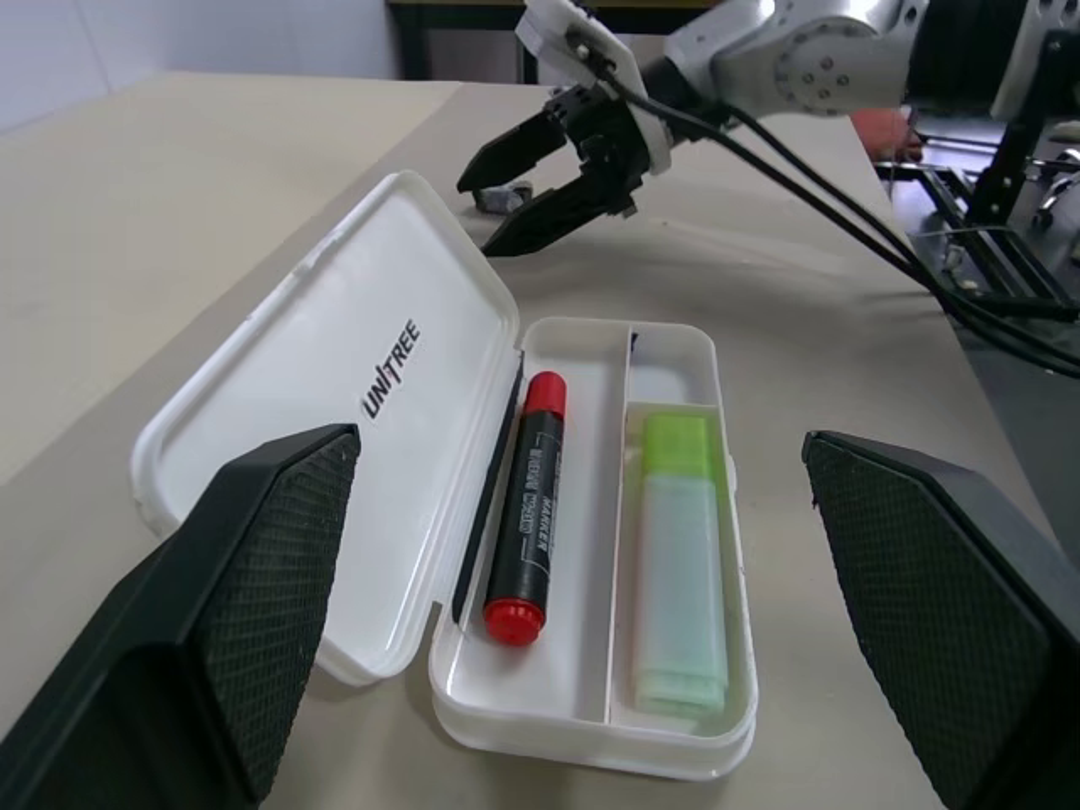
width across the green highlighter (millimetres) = 25
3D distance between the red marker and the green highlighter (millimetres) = 51
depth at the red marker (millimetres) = 209
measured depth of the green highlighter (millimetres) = 199
